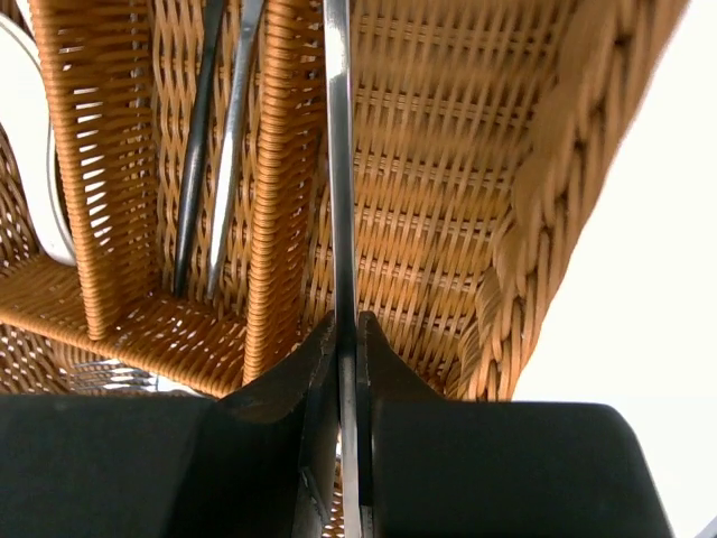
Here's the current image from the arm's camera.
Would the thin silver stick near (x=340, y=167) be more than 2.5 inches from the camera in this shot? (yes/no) yes
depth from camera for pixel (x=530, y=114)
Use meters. 0.171 meters
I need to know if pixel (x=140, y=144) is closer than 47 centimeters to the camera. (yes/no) yes
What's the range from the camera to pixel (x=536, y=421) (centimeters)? 3.2 centimeters
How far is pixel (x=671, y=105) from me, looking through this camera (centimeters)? 16.2 centimeters
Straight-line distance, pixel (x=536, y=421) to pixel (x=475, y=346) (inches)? 6.1 inches
